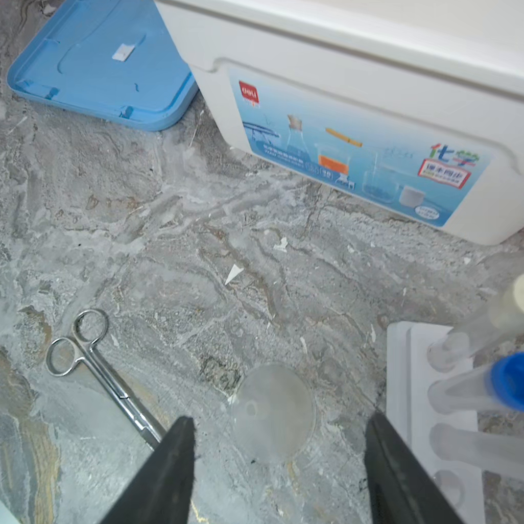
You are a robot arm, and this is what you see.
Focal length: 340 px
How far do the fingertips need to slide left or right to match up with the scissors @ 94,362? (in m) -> 0.148 m left, more or less.
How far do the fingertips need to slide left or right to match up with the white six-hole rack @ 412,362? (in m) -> 0.085 m right, more or less.
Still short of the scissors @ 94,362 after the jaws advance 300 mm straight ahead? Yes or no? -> No.
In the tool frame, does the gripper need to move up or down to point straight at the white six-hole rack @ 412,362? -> Shift down.
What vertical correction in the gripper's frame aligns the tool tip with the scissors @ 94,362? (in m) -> Move the gripper 0.124 m down.
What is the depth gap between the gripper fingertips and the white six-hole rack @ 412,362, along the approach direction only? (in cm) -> Close to 9.4 cm.
